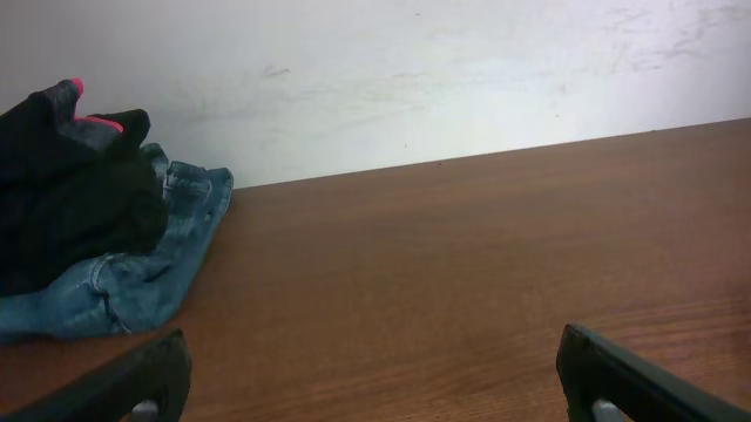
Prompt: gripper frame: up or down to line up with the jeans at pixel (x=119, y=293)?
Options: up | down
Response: down

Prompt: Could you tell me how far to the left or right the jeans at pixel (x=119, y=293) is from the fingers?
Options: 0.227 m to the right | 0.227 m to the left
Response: 0.227 m to the left

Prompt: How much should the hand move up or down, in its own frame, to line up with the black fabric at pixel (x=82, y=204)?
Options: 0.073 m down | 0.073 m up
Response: 0.073 m down

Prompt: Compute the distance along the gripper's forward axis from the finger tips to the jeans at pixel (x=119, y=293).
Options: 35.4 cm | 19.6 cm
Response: 19.6 cm

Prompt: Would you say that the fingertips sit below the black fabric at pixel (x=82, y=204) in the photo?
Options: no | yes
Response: yes

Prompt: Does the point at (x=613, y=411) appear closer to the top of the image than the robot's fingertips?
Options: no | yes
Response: no

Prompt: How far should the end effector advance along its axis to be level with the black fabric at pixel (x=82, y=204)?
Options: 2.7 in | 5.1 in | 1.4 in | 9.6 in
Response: 9.6 in

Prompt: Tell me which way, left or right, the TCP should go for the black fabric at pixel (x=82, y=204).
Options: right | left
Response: left

